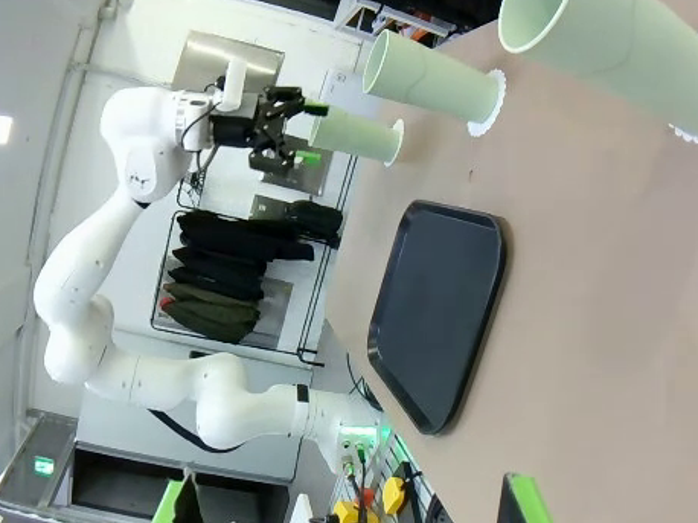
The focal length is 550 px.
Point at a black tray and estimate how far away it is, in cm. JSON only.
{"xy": [444, 273], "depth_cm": 69.1}
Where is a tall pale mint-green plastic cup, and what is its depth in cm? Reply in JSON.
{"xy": [575, 14], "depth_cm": 24.1}
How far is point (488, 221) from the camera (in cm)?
59.1
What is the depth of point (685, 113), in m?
0.292
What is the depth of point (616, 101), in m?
0.413
